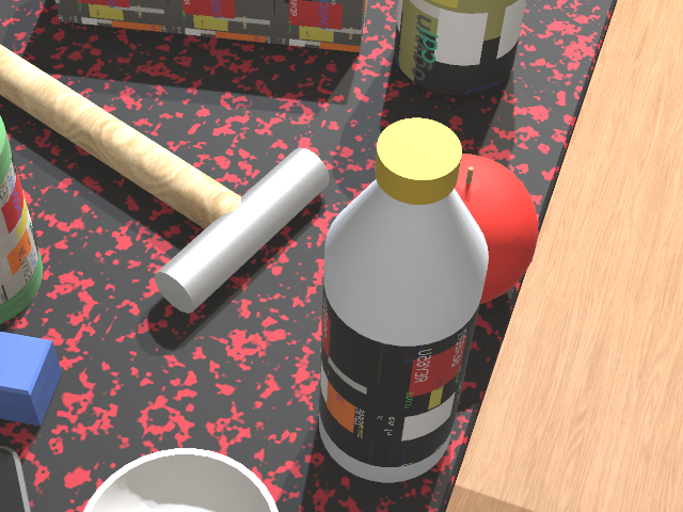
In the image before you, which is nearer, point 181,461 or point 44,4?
point 181,461

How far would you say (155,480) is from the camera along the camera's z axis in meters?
0.521

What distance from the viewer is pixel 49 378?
550 mm

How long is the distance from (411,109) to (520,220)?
155 mm

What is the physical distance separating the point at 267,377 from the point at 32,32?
29.2 centimetres

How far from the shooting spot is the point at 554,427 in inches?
49.93

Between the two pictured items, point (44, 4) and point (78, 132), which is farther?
point (44, 4)

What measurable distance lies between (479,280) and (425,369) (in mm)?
46

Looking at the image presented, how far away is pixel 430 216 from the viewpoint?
0.417m

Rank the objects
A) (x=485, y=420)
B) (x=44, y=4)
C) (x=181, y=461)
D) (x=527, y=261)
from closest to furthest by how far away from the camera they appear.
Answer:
(x=181, y=461)
(x=527, y=261)
(x=44, y=4)
(x=485, y=420)

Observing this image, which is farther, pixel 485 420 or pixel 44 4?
pixel 485 420

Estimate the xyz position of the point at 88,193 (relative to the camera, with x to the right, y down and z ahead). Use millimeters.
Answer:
(-140, -34, 641)

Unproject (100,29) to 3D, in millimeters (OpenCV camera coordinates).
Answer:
(-150, -141, 724)

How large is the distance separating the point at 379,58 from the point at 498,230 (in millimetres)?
205

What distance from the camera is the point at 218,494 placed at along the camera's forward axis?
0.522 m

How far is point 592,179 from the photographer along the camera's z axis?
1.495 meters

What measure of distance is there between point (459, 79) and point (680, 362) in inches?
29.70

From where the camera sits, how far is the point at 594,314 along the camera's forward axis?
1364mm

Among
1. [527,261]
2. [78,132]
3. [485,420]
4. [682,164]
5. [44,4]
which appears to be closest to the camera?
[527,261]

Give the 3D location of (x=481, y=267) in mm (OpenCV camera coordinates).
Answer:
(54, 4, 445)

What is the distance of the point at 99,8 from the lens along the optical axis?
71.4 cm

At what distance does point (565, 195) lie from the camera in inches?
58.13

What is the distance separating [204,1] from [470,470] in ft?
2.265
